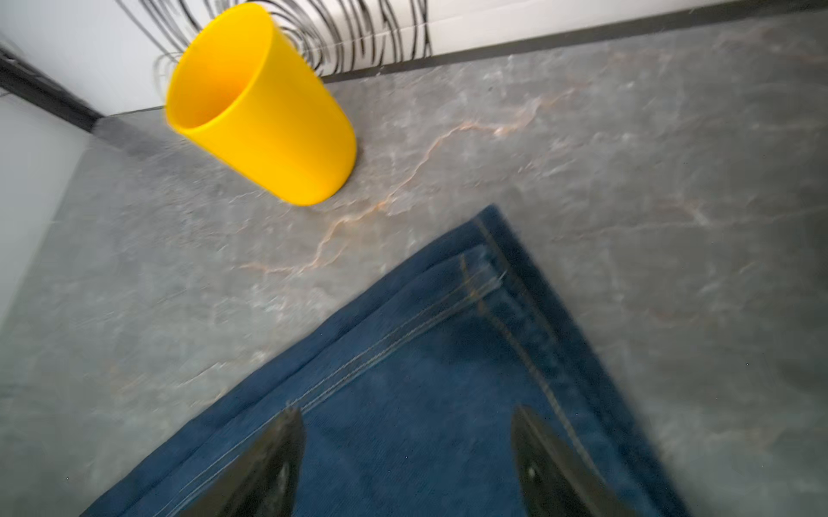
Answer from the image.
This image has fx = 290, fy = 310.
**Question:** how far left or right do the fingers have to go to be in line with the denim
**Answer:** 2.9 cm right, roughly.

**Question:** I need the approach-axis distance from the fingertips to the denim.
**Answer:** Looks like 7.0 cm.

